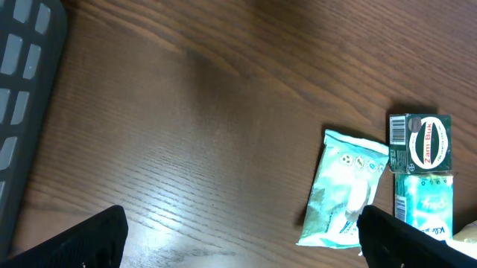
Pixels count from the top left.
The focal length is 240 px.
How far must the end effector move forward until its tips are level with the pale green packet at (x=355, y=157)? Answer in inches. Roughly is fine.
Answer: About 5 inches.
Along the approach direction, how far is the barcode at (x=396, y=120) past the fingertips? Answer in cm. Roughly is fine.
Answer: About 17 centimeters.
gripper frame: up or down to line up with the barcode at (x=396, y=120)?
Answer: Down.
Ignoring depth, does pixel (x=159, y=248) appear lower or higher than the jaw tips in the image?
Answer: Lower.
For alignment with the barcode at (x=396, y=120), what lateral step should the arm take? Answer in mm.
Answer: Right by 171 millimeters.
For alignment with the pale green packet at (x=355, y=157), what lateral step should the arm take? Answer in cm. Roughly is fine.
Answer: Right by 12 centimeters.
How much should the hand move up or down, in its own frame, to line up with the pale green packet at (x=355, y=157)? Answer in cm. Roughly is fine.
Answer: Down by 6 centimeters.
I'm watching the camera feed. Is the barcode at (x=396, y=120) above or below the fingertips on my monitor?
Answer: Above.
